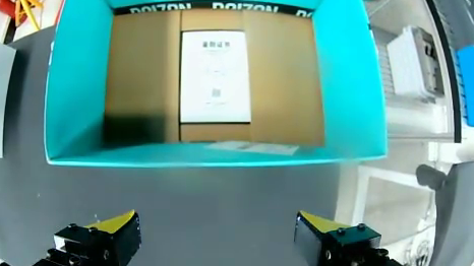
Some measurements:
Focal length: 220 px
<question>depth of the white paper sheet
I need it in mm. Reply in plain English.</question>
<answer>Around 348 mm.</answer>
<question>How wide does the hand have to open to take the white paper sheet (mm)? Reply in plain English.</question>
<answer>Somewhere near 114 mm.</answer>
